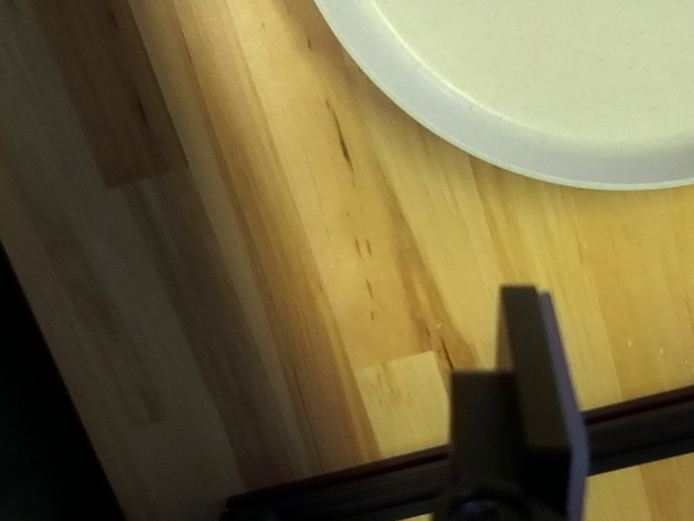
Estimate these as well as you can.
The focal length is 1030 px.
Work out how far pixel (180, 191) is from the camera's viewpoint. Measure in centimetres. Roughly 40.7cm
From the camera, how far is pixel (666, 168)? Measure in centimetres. Roughly 37.1cm
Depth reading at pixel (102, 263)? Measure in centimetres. Roughly 41.9cm
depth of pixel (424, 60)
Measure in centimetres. Roughly 37.8cm
